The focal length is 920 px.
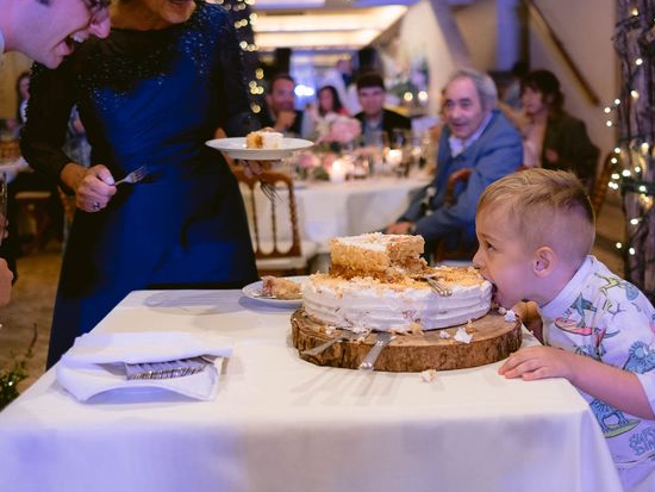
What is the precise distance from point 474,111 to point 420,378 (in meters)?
3.08

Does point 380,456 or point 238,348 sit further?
point 238,348

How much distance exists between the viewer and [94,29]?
1.69 m

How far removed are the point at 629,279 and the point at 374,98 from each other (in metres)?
4.25

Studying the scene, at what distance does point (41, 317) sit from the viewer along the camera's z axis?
6.50 meters

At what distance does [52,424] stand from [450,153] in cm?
343

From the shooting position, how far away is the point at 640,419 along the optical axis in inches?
70.0

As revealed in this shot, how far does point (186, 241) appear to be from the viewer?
2.65 metres

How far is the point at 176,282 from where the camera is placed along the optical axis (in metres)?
2.63

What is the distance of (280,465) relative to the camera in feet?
4.74

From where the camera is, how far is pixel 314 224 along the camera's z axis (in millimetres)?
5555

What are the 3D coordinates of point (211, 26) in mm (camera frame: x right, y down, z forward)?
(-340, -641, 2675)

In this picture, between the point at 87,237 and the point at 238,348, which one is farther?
the point at 87,237

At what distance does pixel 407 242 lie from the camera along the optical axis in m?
1.83

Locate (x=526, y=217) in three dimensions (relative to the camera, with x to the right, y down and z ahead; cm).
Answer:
(39, -6, 178)

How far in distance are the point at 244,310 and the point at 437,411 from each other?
812mm

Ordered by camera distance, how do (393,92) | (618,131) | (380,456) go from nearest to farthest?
(380,456), (618,131), (393,92)

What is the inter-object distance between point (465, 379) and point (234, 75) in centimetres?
144

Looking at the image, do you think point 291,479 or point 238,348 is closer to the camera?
point 291,479

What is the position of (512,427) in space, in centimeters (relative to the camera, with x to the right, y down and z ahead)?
(29, 28, 143)

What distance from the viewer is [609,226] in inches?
344

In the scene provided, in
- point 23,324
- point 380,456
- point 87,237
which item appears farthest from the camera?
point 23,324

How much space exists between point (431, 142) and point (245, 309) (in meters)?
4.64
